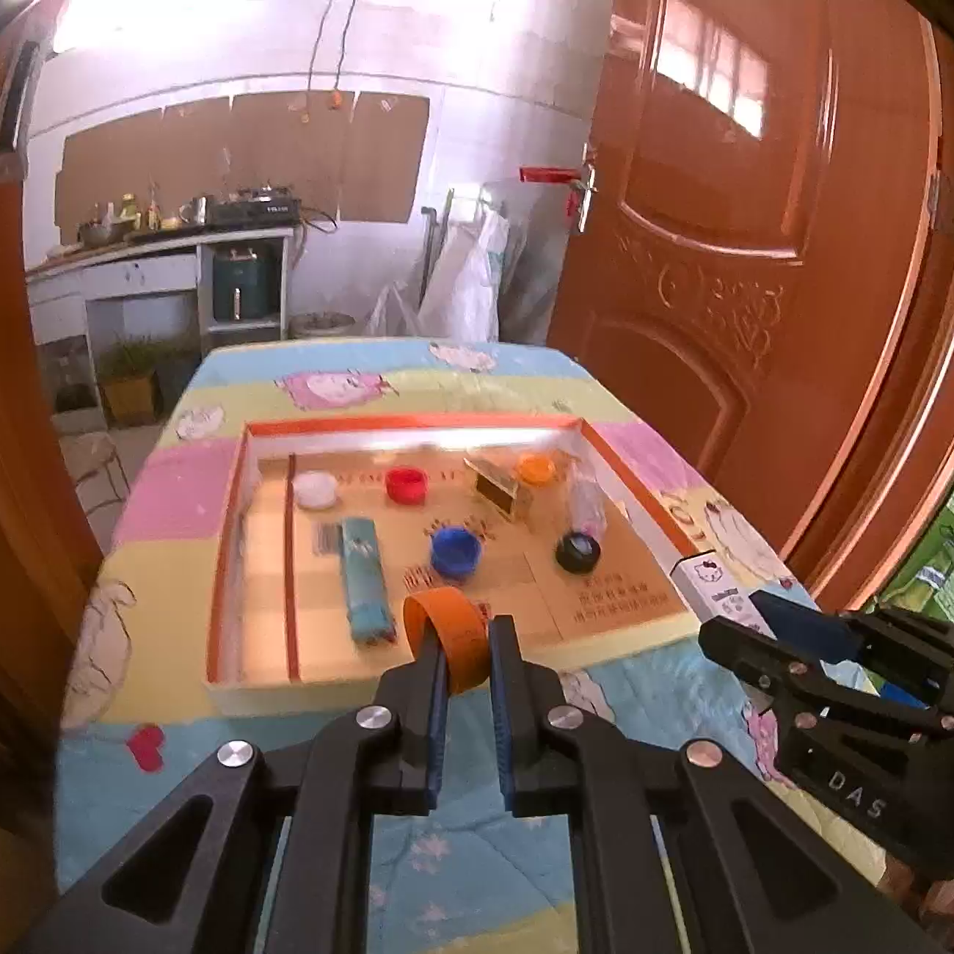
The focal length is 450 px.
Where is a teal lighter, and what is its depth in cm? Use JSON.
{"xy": [364, 577], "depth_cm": 24.2}
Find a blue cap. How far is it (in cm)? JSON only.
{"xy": [456, 551], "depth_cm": 26.9}
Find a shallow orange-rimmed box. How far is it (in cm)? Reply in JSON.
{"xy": [223, 580], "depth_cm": 21.4}
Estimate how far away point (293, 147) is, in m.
1.34
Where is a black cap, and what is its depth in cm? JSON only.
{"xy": [579, 551], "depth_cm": 28.8}
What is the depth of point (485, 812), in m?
0.17
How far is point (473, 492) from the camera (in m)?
0.34
